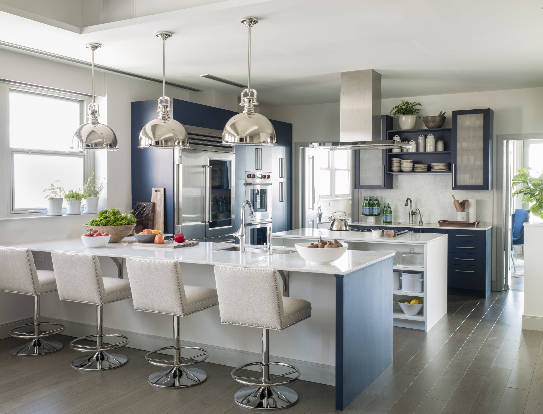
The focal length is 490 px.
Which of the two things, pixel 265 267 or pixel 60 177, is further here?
pixel 60 177

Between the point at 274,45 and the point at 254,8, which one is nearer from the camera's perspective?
the point at 254,8

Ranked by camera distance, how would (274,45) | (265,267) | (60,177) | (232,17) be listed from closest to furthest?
(265,267), (232,17), (274,45), (60,177)

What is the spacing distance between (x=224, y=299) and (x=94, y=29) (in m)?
2.45

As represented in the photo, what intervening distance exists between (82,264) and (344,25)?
2.60 metres

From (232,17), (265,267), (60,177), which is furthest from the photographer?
(60,177)

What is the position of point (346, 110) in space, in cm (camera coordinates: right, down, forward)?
(81, -105, 530)

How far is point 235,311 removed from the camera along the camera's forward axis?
292 cm

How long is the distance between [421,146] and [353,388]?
434 cm

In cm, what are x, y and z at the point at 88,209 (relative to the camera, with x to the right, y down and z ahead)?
(-190, 3, 512)

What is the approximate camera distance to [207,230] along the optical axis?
5.62 metres

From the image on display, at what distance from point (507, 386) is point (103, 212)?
3530 millimetres

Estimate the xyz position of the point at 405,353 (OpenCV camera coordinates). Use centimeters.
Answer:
(107, 117, 393)

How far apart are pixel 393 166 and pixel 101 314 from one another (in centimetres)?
457

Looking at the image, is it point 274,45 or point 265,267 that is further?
point 274,45

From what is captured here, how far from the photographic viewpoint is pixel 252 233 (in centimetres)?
648

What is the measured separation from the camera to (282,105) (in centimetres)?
762

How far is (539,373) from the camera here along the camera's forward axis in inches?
137

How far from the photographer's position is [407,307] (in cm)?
468

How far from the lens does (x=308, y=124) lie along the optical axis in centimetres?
754

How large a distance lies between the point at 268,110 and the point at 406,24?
4.28m

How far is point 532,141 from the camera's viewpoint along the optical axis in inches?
381

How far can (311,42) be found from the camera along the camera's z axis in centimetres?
416
